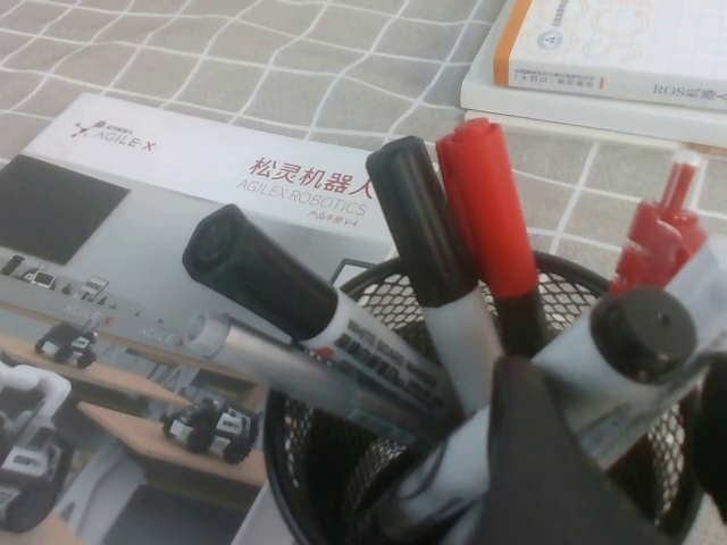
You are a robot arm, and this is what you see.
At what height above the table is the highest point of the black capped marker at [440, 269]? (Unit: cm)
11.8 cm
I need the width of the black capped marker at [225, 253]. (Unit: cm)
1.4 cm
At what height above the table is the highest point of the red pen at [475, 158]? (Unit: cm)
12.1 cm
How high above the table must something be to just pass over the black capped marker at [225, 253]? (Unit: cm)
12.4 cm
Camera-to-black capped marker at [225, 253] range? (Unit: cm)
12.5 cm
